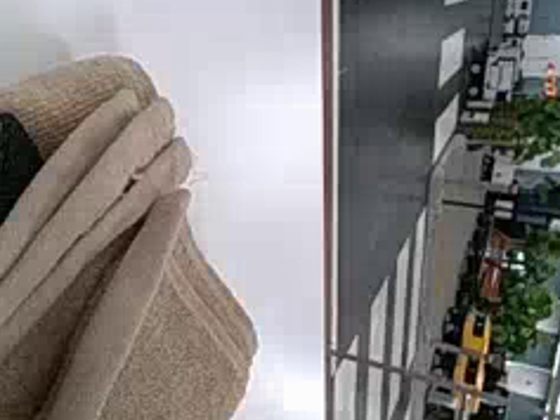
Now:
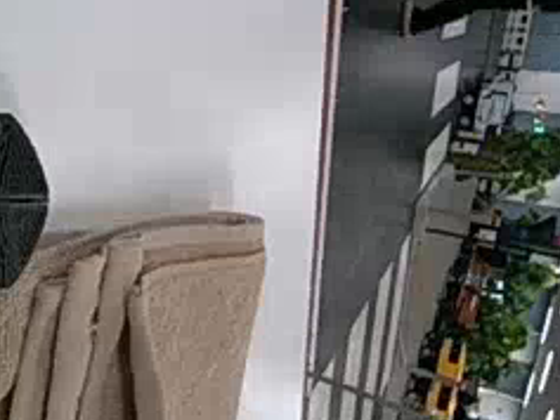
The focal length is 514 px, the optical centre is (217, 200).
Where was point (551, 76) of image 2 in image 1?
[559, 39]
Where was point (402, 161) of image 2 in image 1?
[412, 135]
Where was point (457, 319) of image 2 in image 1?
[479, 293]
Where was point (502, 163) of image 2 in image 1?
[515, 130]
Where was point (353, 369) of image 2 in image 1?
[377, 346]
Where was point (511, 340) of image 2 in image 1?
[536, 310]
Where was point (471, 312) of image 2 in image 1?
[493, 285]
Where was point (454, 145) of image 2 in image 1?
[464, 115]
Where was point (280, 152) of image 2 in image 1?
[275, 54]
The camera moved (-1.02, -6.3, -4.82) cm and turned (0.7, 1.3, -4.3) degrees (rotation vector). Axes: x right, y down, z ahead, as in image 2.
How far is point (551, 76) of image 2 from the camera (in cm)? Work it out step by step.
In image 1: (559, 39)
Lens distortion: small
Corrected for the turn = (559, 39) rotated by (-0.7, -1.3, 4.3) degrees = (552, 73)
Parallax in y = 73 − 76 = -3 px, too small to triangulate
Depth by eye ≈ 1187.5 cm
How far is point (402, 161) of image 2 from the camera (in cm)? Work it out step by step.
In image 1: (412, 135)
Lens distortion: small
Corrected for the turn = (412, 135) rotated by (-0.7, -1.3, 4.3) degrees = (403, 156)
Parallax in y = 156 − 161 = -5 px, too small to triangulate
Depth by eye ≈ 517.7 cm
